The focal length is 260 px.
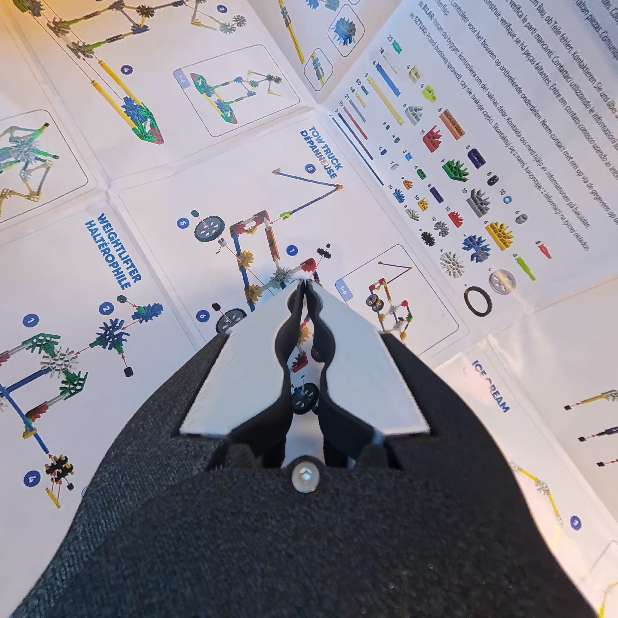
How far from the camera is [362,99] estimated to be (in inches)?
6.67

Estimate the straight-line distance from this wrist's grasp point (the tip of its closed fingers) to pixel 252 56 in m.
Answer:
0.165

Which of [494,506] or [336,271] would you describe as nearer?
[494,506]

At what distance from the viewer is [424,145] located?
16.1 cm

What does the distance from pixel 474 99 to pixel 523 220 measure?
0.072m

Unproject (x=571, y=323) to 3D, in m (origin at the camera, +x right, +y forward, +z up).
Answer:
(0.149, 0.147, -0.008)

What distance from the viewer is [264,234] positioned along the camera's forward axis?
15.8cm

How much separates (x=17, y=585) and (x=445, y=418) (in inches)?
7.50

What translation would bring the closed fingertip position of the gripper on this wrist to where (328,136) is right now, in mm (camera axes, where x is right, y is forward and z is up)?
(13, 23, 103)

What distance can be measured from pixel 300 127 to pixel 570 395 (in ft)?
0.770

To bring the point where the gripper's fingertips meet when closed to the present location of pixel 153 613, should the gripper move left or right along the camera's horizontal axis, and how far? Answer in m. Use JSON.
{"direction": "left", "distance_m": 0.022}

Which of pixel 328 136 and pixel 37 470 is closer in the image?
pixel 37 470

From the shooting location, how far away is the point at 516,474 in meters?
0.147

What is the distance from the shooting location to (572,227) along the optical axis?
0.138 metres

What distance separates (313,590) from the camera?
0.127ft

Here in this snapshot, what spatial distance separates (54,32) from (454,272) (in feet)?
0.954

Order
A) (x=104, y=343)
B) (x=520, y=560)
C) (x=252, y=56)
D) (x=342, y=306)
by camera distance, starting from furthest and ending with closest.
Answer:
1. (x=252, y=56)
2. (x=104, y=343)
3. (x=342, y=306)
4. (x=520, y=560)

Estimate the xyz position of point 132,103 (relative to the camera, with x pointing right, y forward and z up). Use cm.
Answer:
(-10.9, 16.0, 12.7)

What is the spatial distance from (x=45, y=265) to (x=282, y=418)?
0.516 feet

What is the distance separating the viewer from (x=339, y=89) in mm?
173

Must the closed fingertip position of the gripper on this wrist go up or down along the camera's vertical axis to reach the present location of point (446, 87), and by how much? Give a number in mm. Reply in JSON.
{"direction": "up", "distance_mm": 111}

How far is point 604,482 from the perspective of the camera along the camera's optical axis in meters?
0.147

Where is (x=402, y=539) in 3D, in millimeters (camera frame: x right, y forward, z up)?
(16, 43, -39)

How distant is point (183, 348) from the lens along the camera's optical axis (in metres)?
0.140

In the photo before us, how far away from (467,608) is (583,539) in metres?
0.185

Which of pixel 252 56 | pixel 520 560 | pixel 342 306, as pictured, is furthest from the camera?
pixel 252 56
